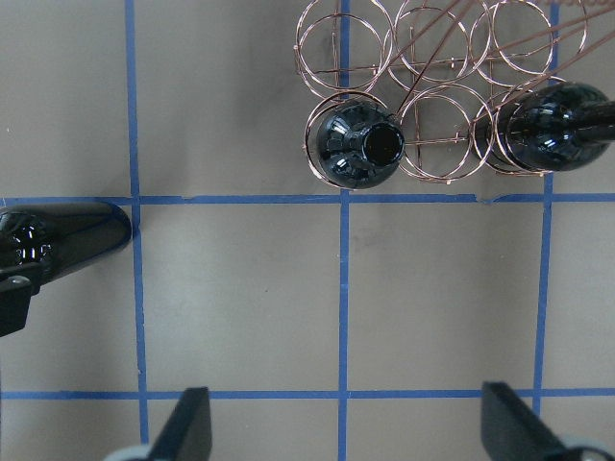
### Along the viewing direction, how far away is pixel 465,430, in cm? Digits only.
54.7

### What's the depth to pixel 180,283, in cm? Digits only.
52.9

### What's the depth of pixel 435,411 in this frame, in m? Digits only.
0.545

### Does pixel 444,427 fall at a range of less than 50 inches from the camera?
Yes

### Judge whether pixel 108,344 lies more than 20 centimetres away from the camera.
Yes

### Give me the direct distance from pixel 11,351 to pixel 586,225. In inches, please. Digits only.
27.8

